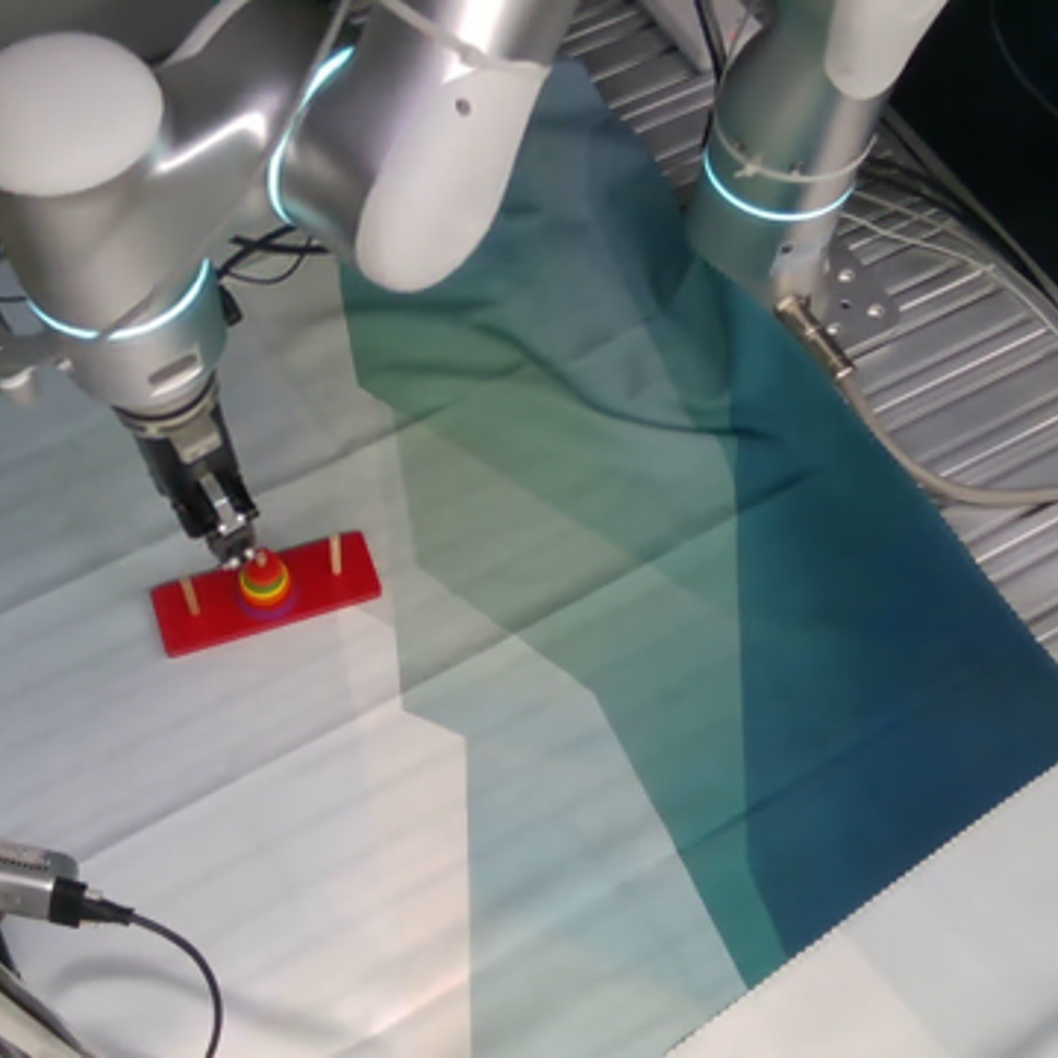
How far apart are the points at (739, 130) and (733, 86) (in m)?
0.033
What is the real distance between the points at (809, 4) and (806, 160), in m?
0.143
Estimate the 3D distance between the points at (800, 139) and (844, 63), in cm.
8.2
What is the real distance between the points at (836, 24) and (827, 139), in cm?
12.0
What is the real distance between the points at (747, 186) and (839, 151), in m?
0.075
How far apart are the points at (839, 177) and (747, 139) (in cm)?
8.4
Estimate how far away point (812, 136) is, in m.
1.009
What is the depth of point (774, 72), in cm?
98.2
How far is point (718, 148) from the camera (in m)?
1.076
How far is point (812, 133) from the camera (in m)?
1.007
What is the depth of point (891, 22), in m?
0.909
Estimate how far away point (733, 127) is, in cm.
104.4
